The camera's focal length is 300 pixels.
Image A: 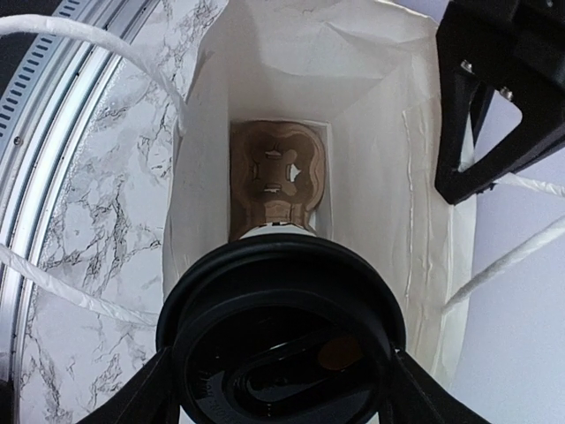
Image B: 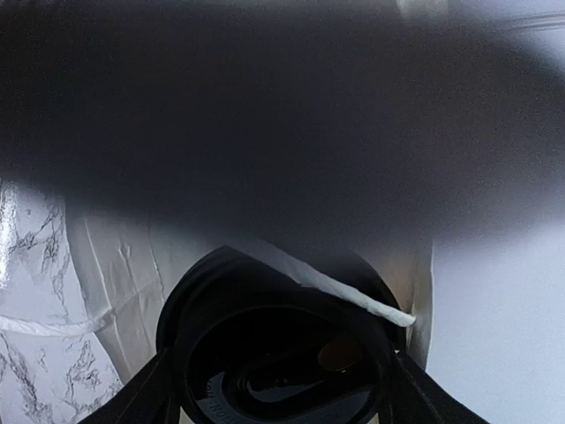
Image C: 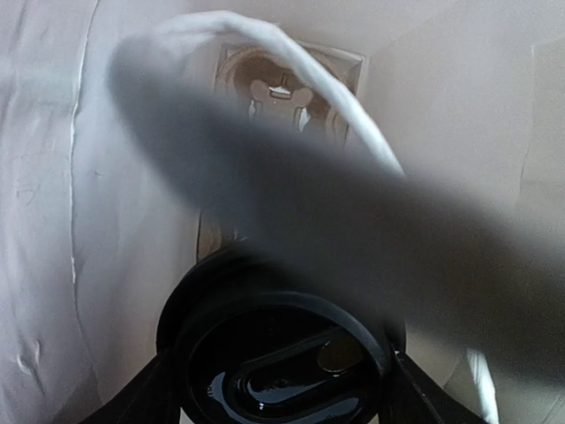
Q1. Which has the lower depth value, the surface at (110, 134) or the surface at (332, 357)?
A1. The surface at (332, 357)

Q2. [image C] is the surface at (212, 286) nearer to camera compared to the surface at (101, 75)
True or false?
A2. True

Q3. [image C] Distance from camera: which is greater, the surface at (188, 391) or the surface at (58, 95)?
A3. The surface at (58, 95)

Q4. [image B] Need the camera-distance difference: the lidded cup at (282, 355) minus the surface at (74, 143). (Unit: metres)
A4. -0.140 m

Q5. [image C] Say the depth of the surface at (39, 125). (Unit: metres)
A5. 0.162 m

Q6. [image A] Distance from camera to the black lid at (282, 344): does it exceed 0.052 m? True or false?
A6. True

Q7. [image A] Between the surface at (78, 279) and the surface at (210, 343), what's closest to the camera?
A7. The surface at (210, 343)

